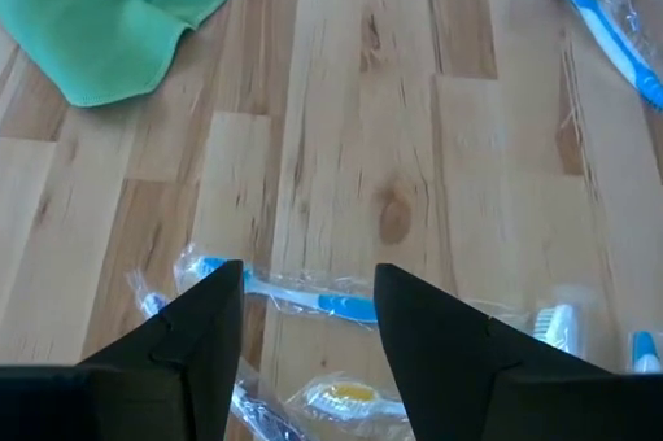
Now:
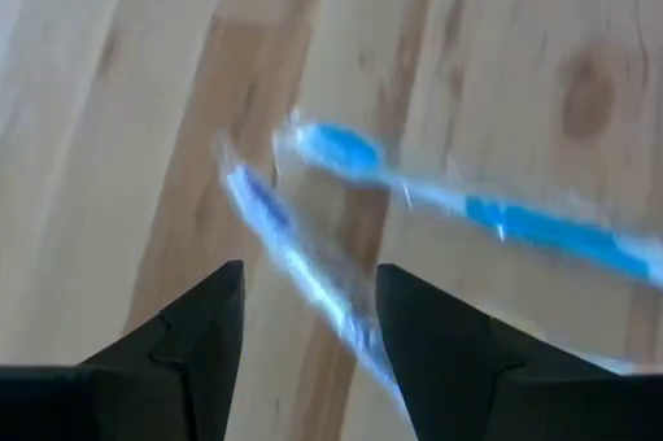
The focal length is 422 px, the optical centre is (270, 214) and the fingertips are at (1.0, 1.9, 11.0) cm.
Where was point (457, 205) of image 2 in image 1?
[312, 303]
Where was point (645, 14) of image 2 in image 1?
[421, 155]
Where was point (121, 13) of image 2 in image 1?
[51, 180]
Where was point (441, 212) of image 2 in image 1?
[302, 309]
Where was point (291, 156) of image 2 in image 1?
[189, 280]
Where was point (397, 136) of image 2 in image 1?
[267, 256]
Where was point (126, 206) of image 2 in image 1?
[61, 333]
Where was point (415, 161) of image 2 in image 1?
[281, 273]
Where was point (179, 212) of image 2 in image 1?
[106, 330]
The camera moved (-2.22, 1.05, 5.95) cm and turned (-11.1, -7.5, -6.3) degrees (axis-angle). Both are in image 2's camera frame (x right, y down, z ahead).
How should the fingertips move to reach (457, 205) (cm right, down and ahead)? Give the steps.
In image 1: (312, 303)
Lens distortion: small
With the camera's turn undone = (312, 303) rotated by (11.1, 7.5, 6.3) degrees = (362, 228)
Shift in x = 362 - 457 = -95 px
Pixels from centre = 362 - 270 = 92 px
Depth = (focal length × move right - pixels from centre × move ahead) / shift = (422 × (-2.22) - 92 × 5.95) / (-95) = (-936.84 - 547.4) / (-95) = -1484.24 / (-95) = 15.6 cm
Right of the camera = (x - centre x) × depth / focal length = (457 - 270) × 15.6 / 422 = 6.9 cm
Down from the camera = (y - centre y) × depth / focal length = (205 - 214) × 15.6 / 422 = -0.3 cm
Offset = (right, down, depth) - fingertips = (6.9, -0.3, 15.6) - (1.0, 1.9, 11.0) = (5.9, -2.2, 4.6) cm
Between the fingers? no
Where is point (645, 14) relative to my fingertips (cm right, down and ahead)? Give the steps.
In image 1: (421, 155)
Lens distortion: small
With the camera's turn undone = (421, 155) rotated by (11.1, 7.5, 6.3) degrees = (507, 84)
Shift in x = 507 - 645 = -138 px
Pixels from centre = 507 - 270 = 237 px
Depth = (focal length × move right - pixels from centre × move ahead) / shift = (422 × (-2.22) - 237 × 5.95) / (-138) = (-936.84 - 1410.15) / (-138) = -2346.99 / (-138) = 17.0 cm
Right of the camera ≈ 15.3 cm
Down from the camera ≈ -8.2 cm
Offset = (right, down, depth) - fingertips = (15.3, -8.2, 17.0) - (1.0, 1.9, 11.0) = (14.3, -10.1, 6.0) cm
Between the fingers? no
